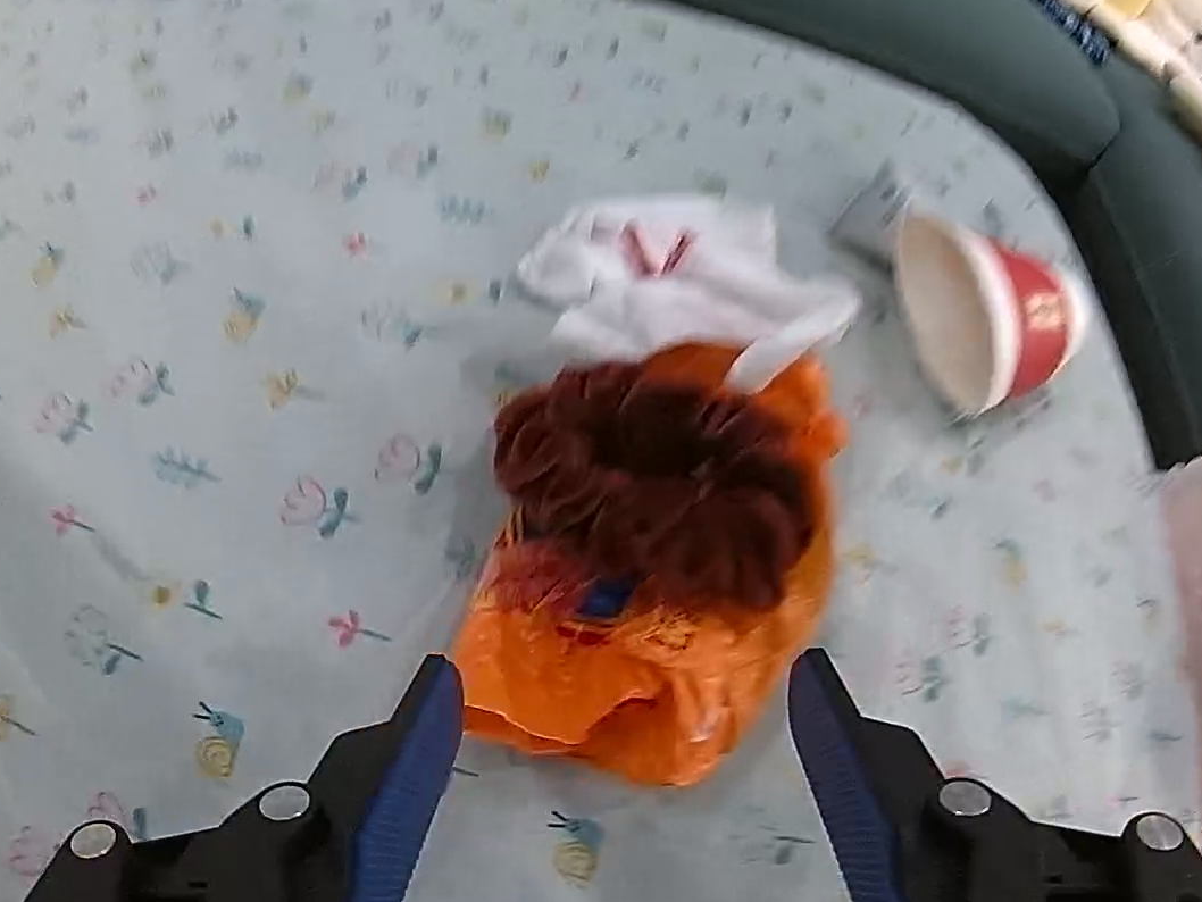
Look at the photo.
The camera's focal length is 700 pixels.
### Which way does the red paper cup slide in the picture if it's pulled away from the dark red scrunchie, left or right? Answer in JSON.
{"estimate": "right"}

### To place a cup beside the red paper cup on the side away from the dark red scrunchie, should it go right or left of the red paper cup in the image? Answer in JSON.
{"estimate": "right"}

